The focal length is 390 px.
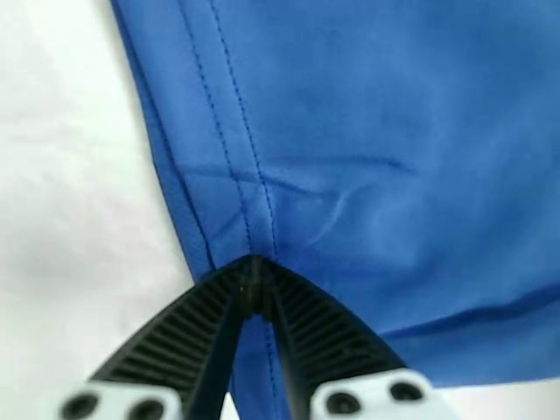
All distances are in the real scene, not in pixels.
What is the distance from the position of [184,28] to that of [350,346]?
0.299 feet

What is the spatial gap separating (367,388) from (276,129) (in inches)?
2.85

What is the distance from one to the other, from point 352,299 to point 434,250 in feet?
0.10

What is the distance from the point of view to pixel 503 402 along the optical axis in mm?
136

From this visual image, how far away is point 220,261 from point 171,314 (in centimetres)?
2.9

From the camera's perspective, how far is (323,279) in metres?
0.13

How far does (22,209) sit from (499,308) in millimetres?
158

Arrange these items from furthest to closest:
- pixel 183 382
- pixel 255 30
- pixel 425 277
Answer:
1. pixel 425 277
2. pixel 255 30
3. pixel 183 382

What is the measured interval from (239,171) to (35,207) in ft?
0.21

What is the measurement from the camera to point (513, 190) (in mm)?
127

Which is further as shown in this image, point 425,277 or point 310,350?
point 425,277

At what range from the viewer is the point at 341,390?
0.07 meters

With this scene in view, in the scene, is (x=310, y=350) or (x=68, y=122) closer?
(x=310, y=350)

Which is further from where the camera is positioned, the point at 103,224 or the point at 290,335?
the point at 103,224

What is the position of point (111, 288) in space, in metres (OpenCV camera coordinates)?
(-0.055, 0.026, 0.129)

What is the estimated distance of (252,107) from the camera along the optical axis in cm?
11.3

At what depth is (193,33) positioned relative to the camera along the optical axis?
0.11m

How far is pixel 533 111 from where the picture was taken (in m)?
0.12

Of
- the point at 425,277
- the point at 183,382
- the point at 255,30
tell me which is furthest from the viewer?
the point at 425,277

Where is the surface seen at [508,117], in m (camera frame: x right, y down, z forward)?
(0.070, -0.028, 0.122)

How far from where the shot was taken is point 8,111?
0.11 m

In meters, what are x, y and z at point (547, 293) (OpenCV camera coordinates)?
(0.090, 0.028, 0.134)

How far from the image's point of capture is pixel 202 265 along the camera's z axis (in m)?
0.12
